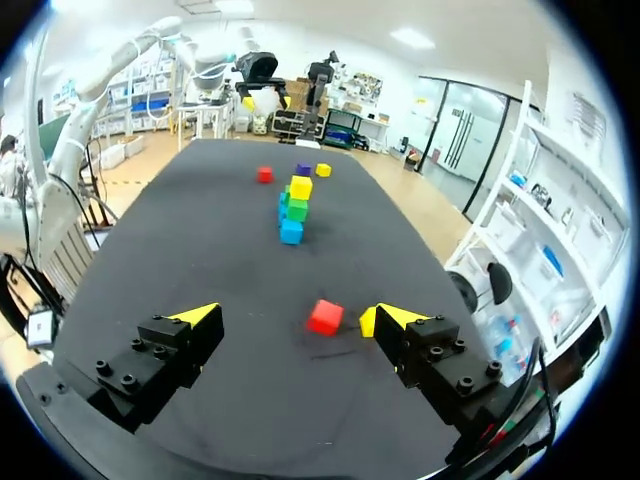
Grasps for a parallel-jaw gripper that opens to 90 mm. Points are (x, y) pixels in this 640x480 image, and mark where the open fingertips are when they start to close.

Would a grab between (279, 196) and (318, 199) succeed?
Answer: Yes

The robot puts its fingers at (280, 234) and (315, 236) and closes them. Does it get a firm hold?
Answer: No

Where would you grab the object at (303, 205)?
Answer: [[283, 195], [314, 199]]

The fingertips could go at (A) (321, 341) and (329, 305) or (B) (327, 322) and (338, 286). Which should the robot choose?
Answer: A

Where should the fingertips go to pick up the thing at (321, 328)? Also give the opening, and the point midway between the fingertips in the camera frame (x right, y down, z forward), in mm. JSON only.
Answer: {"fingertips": [[290, 314], [351, 336]], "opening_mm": 80, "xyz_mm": [18, 113, 239]}

